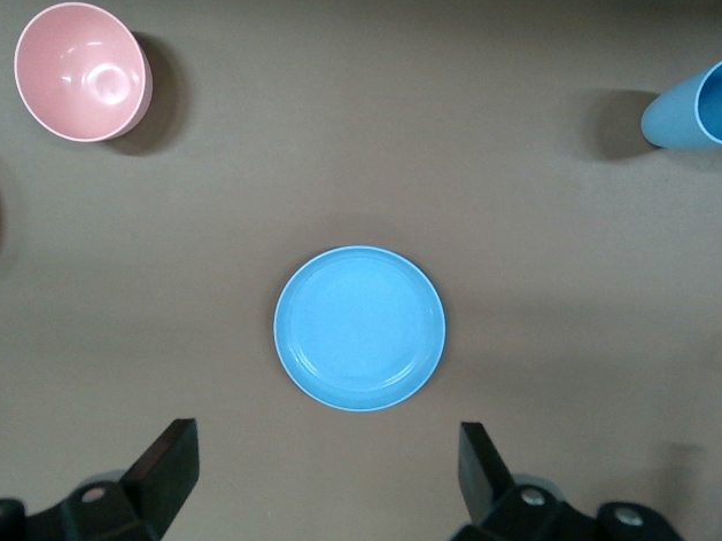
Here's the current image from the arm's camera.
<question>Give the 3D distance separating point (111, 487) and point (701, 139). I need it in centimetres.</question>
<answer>Approximately 51.5 cm</answer>
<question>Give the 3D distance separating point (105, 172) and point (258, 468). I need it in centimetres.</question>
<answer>Approximately 41.0 cm</answer>
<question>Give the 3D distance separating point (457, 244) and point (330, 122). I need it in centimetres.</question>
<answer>Approximately 20.2 cm</answer>
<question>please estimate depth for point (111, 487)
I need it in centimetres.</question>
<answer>Approximately 10.8 cm</answer>
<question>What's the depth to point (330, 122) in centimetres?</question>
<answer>Approximately 50.1 cm</answer>
